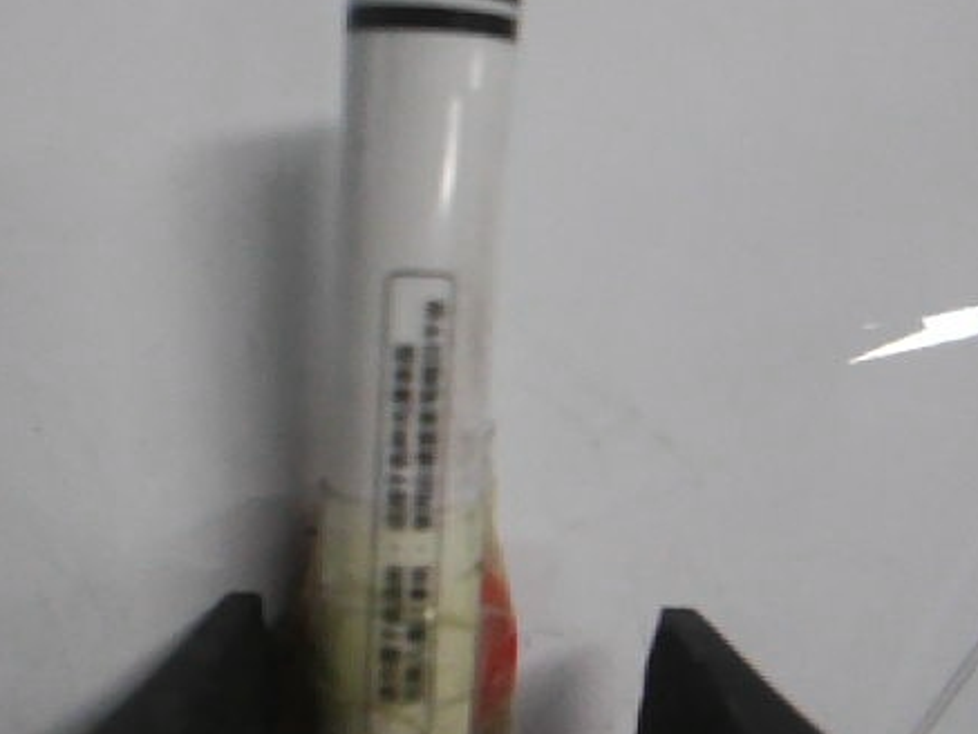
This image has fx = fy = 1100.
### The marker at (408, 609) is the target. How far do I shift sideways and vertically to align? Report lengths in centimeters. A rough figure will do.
left 0 cm, up 2 cm

